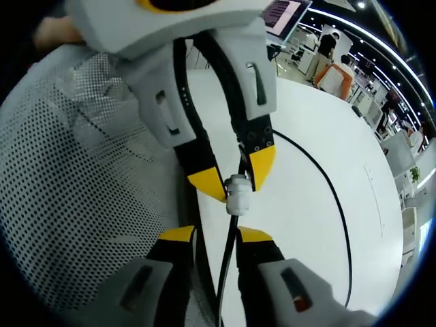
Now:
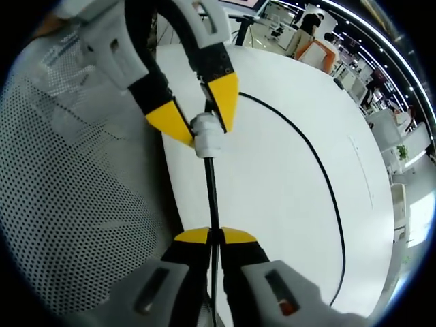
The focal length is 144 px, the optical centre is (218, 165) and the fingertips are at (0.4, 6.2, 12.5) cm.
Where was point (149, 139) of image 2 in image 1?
[173, 163]
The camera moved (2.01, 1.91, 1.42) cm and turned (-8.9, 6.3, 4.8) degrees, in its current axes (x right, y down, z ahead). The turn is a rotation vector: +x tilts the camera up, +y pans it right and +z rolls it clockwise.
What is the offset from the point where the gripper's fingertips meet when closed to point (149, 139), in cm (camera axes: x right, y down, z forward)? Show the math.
Same point in image 1: (173, 163)
Lens distortion: too large to triangulate
Depth ≈ 19.6 cm
Right of the camera ≈ -10.3 cm
Down from the camera ≈ -3.8 cm
Offset = (right, down, depth) − fingertips = (-10.3, -3.8, 19.6) − (0.4, 6.2, 12.5) = (-10.7, -10.0, 7.1) cm
If I closed now, would that point be between the fingertips? no
